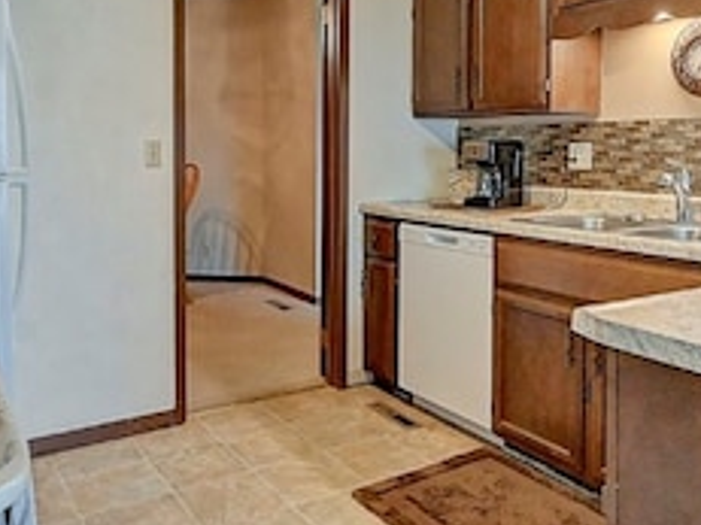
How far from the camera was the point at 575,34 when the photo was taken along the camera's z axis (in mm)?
2850

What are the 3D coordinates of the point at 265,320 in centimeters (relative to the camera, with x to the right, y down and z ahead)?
(-55, 33, 500)

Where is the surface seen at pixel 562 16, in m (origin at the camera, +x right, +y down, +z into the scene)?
(0.81, -0.95, 2.83)

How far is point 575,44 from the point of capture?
2.93 m

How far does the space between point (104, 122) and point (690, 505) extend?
2406 mm

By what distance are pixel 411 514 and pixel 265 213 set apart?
3995mm

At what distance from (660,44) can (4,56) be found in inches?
89.2

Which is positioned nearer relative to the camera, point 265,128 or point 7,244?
point 7,244

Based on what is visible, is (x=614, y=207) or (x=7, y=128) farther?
(x=614, y=207)

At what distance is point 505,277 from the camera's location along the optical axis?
2.78 m

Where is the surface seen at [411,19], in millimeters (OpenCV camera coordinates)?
(293, -1195, 3594)

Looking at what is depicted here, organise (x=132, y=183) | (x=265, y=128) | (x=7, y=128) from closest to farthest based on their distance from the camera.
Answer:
(x=7, y=128), (x=132, y=183), (x=265, y=128)

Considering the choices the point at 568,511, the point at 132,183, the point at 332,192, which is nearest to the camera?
the point at 568,511

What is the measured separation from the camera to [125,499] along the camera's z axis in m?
2.57

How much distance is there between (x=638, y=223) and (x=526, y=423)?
2.76ft

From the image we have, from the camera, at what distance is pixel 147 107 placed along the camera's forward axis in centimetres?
295

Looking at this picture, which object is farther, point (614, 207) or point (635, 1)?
point (614, 207)

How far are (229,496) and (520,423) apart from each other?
103 cm

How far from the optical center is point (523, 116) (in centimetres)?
326

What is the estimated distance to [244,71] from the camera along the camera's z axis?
6098mm

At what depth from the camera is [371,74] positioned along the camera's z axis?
11.5ft

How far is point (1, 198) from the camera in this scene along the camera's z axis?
1.86m

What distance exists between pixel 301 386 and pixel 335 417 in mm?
418
